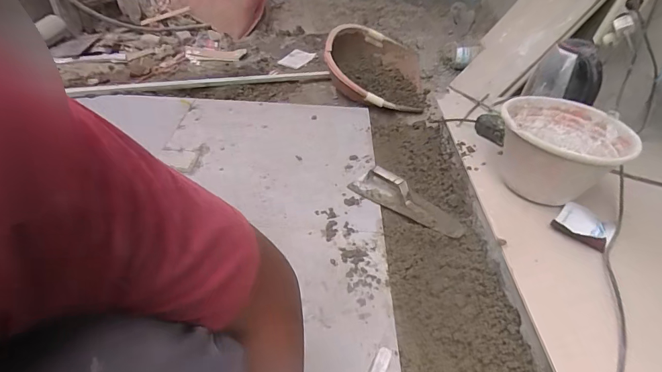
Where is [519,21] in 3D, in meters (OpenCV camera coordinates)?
(0.684, -0.598, 1.365)

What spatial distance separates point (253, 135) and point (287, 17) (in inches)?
49.84

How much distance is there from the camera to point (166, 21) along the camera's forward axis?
156.8 centimetres

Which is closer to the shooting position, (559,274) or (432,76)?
(559,274)

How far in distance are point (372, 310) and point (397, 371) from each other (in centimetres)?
11.5

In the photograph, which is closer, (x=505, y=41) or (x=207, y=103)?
(x=207, y=103)

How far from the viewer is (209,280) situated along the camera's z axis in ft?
0.719

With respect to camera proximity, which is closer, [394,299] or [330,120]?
[394,299]

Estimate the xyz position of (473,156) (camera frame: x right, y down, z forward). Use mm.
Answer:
(347, -73, 913)

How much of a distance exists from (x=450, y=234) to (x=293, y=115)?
632 mm

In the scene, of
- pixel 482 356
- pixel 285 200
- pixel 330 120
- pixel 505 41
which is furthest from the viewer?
pixel 505 41

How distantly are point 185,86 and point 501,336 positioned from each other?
118.1 centimetres

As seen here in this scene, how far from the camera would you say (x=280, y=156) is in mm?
1031

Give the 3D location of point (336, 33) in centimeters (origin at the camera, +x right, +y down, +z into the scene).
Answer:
(2.2, -58.0, 143.4)

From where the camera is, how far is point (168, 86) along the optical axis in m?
1.253

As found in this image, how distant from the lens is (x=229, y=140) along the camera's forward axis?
106.2 centimetres

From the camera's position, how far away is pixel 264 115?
1193mm

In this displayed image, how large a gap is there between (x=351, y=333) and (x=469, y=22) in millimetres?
1866

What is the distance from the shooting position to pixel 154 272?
18.8 centimetres

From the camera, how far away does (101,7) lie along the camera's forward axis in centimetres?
157.3

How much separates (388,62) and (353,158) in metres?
0.730

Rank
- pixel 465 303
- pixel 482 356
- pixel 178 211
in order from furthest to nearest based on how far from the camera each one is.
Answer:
pixel 465 303 → pixel 482 356 → pixel 178 211

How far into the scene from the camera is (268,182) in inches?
37.31
